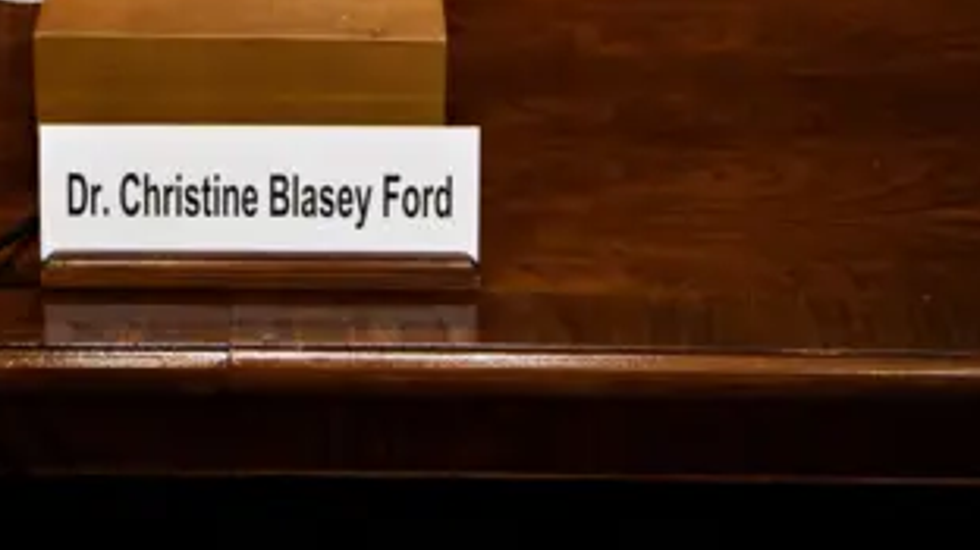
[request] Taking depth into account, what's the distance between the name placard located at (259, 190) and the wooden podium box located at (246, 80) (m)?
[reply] 0.08
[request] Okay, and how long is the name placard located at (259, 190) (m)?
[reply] 0.32
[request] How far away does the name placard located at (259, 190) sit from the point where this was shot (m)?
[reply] 2.54
